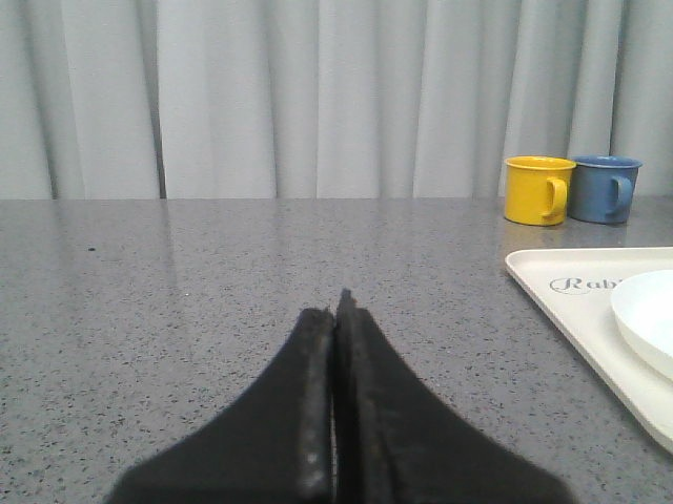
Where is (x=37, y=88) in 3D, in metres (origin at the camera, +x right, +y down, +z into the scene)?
(-0.393, -0.184, 0.682)

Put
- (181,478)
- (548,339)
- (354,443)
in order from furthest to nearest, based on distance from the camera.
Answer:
(548,339) → (354,443) → (181,478)

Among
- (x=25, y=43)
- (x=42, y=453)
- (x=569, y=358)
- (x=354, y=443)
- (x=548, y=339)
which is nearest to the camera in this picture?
(x=354, y=443)

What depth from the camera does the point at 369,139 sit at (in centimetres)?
70.2

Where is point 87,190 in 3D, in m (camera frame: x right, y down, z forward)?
(-0.344, -0.053, 0.715)

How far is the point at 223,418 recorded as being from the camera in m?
0.07

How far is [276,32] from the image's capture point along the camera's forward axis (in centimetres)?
67.1

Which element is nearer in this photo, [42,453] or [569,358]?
[42,453]

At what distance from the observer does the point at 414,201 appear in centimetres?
71.7

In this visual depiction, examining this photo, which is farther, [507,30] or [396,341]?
[507,30]

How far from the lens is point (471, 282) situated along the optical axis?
1.420ft

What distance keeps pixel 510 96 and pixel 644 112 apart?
0.18 metres

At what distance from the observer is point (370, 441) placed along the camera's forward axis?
0.235 ft

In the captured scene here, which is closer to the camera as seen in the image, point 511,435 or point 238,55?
point 511,435

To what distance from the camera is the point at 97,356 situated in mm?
326

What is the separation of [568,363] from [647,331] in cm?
6.9

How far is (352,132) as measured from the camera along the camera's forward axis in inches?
27.53

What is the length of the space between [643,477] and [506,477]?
0.21 metres

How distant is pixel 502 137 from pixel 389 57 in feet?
0.63

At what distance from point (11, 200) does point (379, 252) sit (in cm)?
54.0

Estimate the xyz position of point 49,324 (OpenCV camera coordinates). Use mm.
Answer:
(-203, 68, 367)

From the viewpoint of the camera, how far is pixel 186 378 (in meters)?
0.30

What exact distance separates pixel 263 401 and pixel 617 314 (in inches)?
12.20
